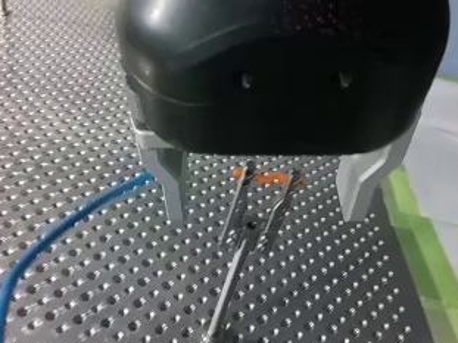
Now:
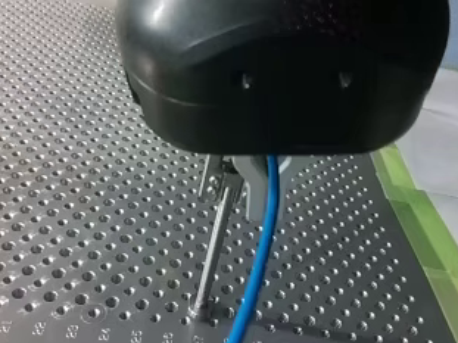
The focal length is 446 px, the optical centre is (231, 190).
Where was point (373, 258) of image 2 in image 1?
[374, 287]
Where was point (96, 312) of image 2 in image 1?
[119, 336]
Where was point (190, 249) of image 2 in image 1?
[206, 274]
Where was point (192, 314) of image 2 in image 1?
[204, 340]
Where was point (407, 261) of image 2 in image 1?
[406, 291]
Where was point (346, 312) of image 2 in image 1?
[346, 341]
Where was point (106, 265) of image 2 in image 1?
[129, 289]
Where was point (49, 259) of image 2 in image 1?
[78, 282]
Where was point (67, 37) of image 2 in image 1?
[94, 48]
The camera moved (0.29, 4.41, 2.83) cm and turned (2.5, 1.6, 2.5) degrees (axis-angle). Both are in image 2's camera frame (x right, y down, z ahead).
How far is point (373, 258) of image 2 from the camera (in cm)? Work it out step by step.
Match in image 1: (374, 287)
Lens distortion: small
With the camera's turn undone = (374, 287) rotated by (-2.5, -1.6, -2.5) degrees = (366, 301)
Disparity in y = 301 - 258 = 43 px
Pixels from centre = 301 - 190 = 111 px
Depth = (focal length * move down - pixels from centre * move ahead) / disparity = (446 * 4.41 - 111 * 2.83) / 43 = (1966.86 - 314.13) / 43 = 1652.73 / 43 = 38.4 cm
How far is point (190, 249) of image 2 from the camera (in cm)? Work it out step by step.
Match in image 1: (206, 274)
Lens distortion: small
With the camera's turn undone = (206, 274) rotated by (-2.5, -1.6, -2.5) degrees = (197, 296)
Disparity in y = 296 - 249 = 47 px
Pixels from centre = 296 - 190 = 106 px
Depth = (focal length * move down - pixels from centre * move ahead) / disparity = (446 * 4.41 - 106 * 2.83) / 47 = (1966.86 - 299.98) / 47 = 1666.88 / 47 = 35.5 cm
